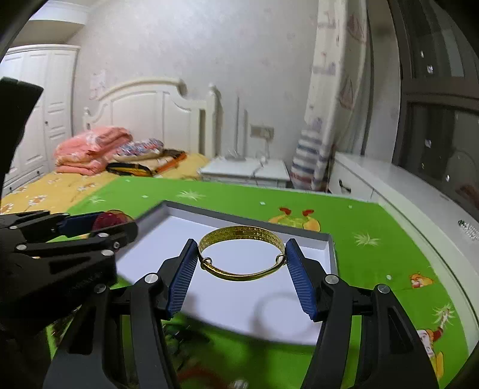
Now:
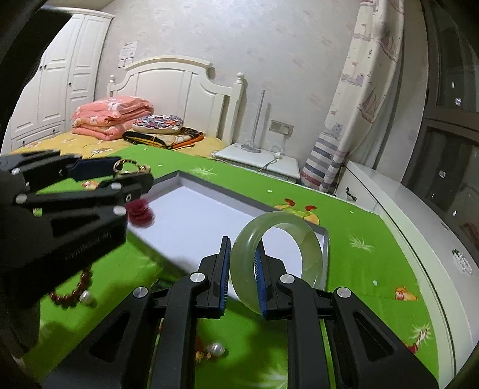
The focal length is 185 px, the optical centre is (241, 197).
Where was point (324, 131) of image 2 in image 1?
[305, 127]
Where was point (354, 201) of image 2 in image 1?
[349, 193]
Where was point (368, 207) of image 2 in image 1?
[365, 197]
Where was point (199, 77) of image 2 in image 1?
[171, 96]
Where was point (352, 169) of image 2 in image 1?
[340, 160]
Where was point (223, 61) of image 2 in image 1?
[192, 75]
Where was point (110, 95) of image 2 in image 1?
[87, 128]
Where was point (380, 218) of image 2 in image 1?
[380, 206]
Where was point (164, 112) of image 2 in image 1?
[143, 136]
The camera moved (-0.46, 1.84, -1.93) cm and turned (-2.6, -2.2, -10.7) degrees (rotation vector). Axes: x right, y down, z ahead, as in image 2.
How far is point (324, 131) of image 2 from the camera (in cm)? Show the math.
In image 1: (305, 127)
Lens distortion: too large to triangulate
Depth by eye ≈ 100.0 cm
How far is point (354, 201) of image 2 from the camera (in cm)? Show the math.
In image 1: (349, 193)
Lens distortion: too large to triangulate
Depth by eye ≈ 65.4 cm
